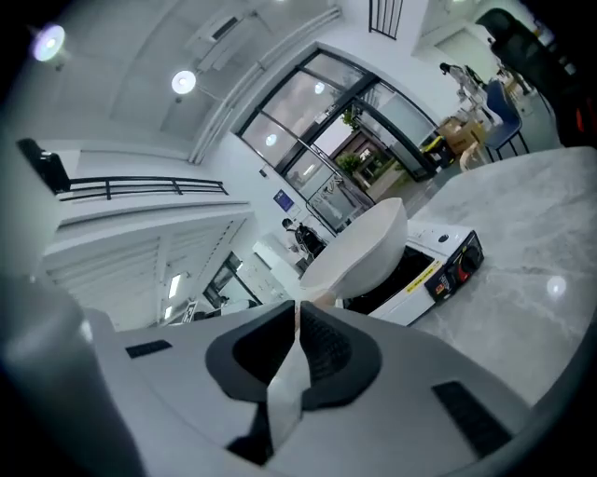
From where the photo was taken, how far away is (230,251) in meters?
4.125

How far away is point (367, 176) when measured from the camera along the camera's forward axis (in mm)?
3394

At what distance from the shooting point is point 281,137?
311.6 cm

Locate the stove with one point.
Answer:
[435,271]

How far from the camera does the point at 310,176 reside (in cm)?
306.9

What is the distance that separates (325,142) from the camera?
3.038 metres

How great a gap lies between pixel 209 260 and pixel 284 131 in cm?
444.8

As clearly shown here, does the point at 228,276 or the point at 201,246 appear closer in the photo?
the point at 201,246

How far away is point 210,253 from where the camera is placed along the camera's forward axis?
155.19 inches

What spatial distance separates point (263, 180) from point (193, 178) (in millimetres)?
1753

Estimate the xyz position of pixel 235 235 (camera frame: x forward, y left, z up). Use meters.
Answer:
(3.668, 1.720, -0.042)

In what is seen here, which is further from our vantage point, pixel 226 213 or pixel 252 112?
pixel 252 112

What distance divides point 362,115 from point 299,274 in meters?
4.088

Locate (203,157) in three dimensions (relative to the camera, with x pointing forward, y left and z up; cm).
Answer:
(348.1, 284.6, 228.4)

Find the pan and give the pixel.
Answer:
[359,249]

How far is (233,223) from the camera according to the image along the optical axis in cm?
354.1

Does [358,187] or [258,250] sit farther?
[258,250]

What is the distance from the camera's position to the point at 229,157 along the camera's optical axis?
332.1 centimetres

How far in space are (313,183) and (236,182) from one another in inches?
78.41
